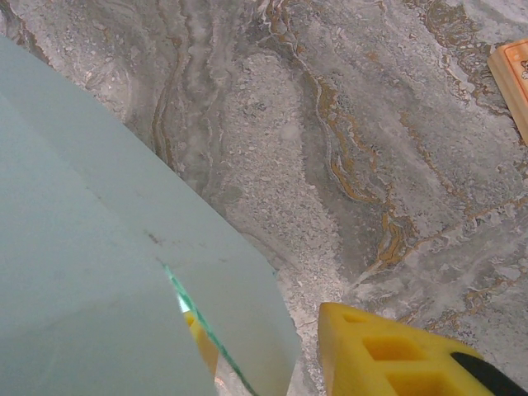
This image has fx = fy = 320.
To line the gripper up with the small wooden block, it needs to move 13.9 cm to the right.
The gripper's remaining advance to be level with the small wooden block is 12.9 cm.
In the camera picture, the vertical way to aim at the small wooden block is up.
